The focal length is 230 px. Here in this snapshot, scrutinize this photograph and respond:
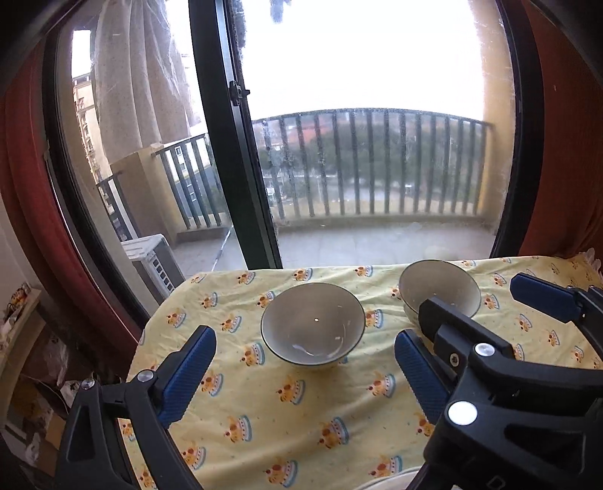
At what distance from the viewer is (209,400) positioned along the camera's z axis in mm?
254

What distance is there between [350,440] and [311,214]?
1.670ft

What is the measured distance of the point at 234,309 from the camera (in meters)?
0.389

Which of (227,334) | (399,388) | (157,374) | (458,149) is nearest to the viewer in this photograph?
(157,374)

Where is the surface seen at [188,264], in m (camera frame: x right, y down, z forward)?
(-0.993, 0.007, 1.825)

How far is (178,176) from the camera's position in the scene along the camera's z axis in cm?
193.4

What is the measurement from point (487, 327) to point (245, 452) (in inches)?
15.24

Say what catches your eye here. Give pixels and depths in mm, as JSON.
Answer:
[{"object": "yellow patterned cloth", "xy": [302, 411], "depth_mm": 237}]

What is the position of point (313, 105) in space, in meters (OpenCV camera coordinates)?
(0.022, -0.347, 0.425)

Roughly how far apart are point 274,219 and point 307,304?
1.166 feet

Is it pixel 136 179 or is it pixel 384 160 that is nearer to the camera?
pixel 384 160

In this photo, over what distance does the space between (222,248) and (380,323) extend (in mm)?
1803

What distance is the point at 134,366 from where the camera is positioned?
28.8 centimetres

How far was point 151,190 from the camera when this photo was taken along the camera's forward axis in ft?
5.835

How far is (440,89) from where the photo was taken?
13.63 inches

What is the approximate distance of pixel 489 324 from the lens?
0.276 meters

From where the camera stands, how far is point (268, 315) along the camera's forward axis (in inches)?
11.16

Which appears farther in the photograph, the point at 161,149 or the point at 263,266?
the point at 161,149
